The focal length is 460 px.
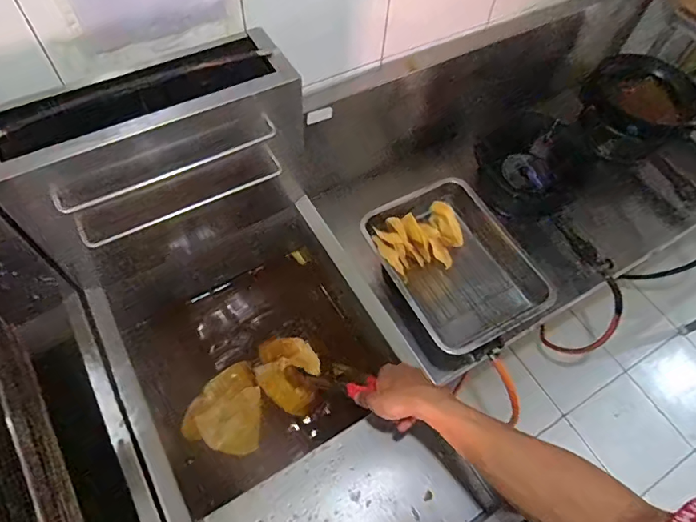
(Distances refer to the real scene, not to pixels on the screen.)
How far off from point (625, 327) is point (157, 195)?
1636mm

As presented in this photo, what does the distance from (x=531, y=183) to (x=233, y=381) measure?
0.867m

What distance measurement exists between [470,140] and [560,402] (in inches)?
35.41

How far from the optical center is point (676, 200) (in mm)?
1267

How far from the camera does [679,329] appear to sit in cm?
166.8

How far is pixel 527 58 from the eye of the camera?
46.69 inches

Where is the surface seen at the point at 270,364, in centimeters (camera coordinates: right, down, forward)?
(-14.2, 18.9, 84.7)

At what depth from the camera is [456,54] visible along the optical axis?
4.104 ft

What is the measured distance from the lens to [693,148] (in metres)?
1.234

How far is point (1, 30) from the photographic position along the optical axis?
76.0 centimetres

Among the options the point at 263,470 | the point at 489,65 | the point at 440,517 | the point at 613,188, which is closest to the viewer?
the point at 440,517

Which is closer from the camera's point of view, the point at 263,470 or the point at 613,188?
the point at 263,470

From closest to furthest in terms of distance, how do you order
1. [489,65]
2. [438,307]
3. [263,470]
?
[263,470], [438,307], [489,65]

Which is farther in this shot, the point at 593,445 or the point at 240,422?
the point at 593,445

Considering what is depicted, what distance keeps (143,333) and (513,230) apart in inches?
36.38

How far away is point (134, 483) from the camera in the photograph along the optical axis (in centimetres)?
59.8

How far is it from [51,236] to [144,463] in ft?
1.256

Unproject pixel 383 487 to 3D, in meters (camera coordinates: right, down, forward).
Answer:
(0.051, 0.331, 0.680)

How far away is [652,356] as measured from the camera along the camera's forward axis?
1620mm

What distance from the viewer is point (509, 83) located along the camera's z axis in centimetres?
119.2

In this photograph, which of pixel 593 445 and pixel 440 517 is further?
pixel 593 445

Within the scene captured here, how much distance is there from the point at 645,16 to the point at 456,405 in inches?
62.13

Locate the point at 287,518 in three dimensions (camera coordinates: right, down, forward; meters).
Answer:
(-0.086, 0.365, 0.659)
